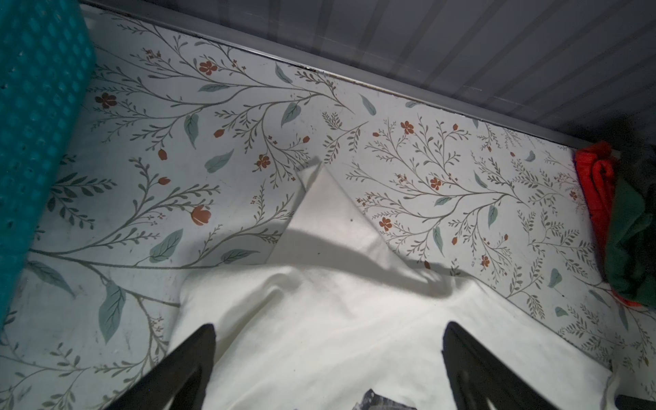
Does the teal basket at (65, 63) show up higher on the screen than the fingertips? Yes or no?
Yes
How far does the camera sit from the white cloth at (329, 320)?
19.1 cm
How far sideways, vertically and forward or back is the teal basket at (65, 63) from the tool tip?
18.7 cm left / 9.9 cm up / 13.2 cm forward
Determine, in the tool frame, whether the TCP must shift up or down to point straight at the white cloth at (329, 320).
Down
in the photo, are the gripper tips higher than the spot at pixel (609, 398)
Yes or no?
Yes
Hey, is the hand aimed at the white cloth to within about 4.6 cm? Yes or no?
No
